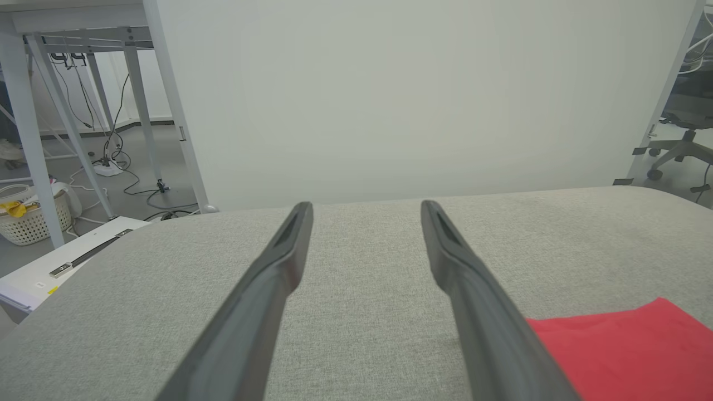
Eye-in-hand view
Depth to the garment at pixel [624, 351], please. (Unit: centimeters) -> 21.0
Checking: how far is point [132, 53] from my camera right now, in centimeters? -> 106.8
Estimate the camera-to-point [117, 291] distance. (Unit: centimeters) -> 28.6
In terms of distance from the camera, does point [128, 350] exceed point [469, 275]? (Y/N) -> Y
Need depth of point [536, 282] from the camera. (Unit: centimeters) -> 28.1
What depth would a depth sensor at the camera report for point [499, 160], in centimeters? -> 66.4
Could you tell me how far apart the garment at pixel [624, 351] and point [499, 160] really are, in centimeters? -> 51.6
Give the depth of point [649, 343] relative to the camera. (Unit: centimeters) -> 21.4
